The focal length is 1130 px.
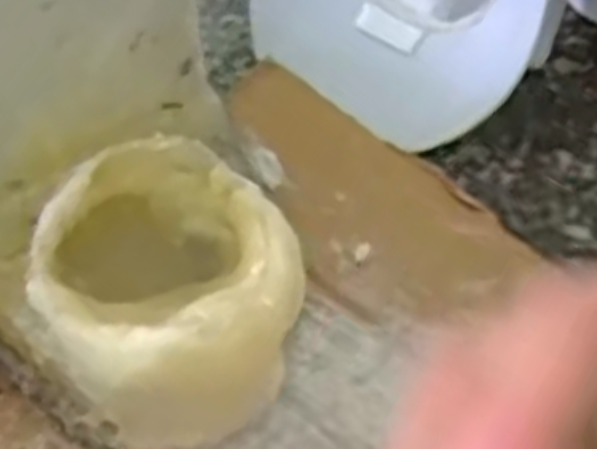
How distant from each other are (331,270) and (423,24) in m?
0.114

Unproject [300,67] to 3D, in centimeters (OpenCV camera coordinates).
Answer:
(0.1, -6.0, 43.3)

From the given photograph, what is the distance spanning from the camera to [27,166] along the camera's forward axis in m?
0.343

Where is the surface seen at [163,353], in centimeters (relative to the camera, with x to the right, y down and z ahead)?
(-3.5, 3.4, 30.9)

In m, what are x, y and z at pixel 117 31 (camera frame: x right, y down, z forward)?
(-0.052, -0.056, 0.328)

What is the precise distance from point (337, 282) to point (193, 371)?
8.2 cm

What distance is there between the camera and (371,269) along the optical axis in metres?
0.382

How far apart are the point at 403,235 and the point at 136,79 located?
107mm

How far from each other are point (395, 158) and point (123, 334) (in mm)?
138

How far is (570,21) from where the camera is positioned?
0.461 metres

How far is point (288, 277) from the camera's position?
329 mm

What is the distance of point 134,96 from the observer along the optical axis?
349 mm

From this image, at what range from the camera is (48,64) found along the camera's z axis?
12.61 inches

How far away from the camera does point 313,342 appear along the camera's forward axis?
36.7 centimetres

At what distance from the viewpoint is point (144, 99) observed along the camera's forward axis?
1.158 ft

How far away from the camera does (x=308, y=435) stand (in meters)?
0.348
